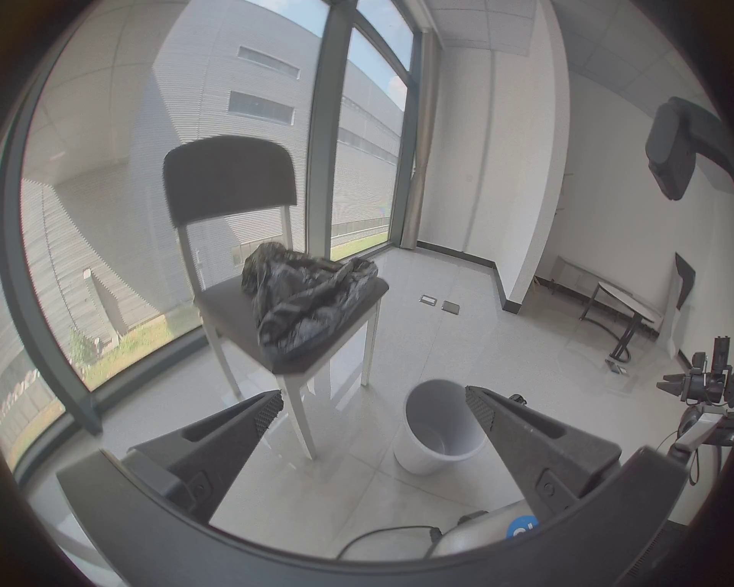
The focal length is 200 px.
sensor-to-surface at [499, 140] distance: 1.70 m
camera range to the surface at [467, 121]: 1.77 m
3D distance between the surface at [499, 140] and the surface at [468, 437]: 2.85 m
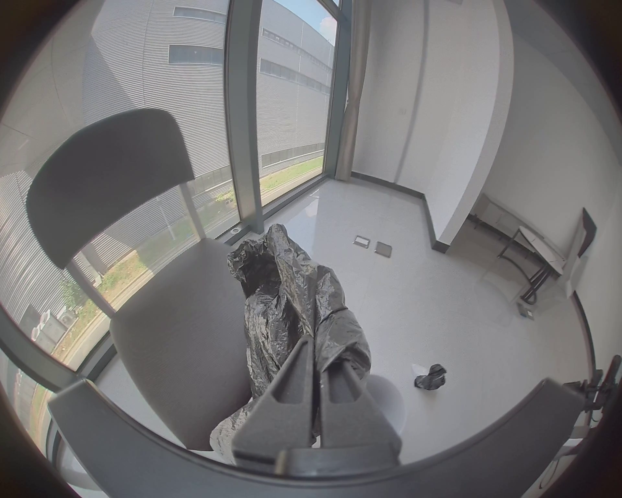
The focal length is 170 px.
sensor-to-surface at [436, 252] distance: 0.85 m
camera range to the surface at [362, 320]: 0.63 m
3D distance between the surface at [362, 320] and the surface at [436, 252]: 0.63 m
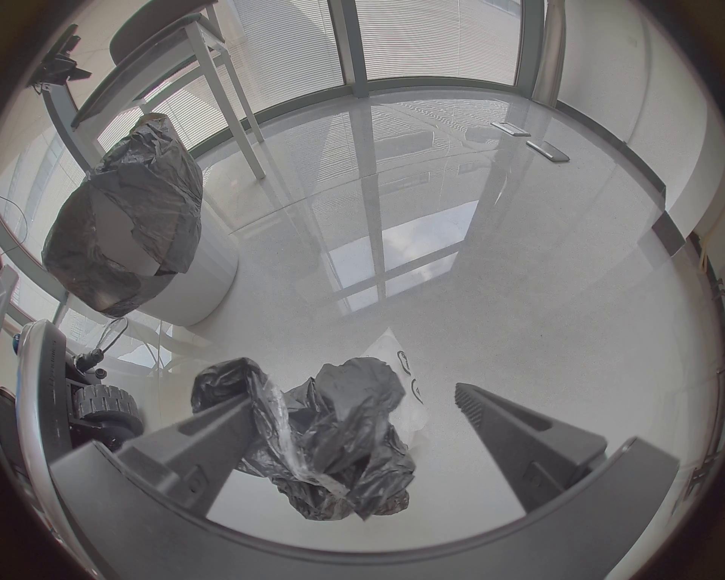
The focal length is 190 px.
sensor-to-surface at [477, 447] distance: 0.16 m
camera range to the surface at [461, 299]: 0.24 m
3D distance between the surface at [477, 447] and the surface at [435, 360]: 0.11 m
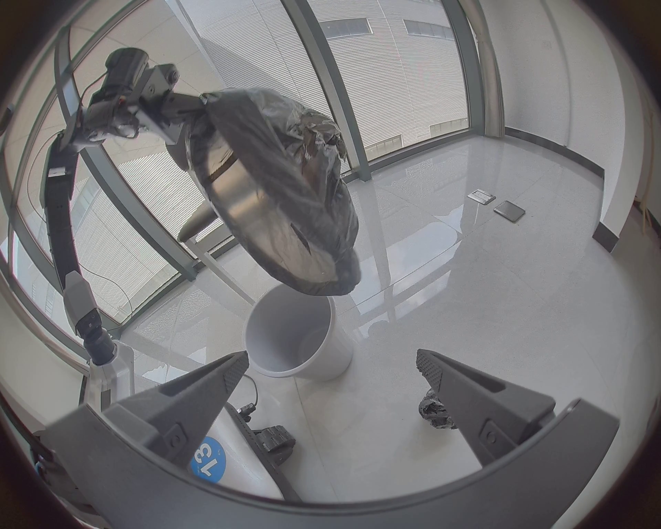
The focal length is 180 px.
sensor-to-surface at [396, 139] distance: 1.24 m
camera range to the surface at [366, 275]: 0.67 m
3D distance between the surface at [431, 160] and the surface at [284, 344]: 1.52 m
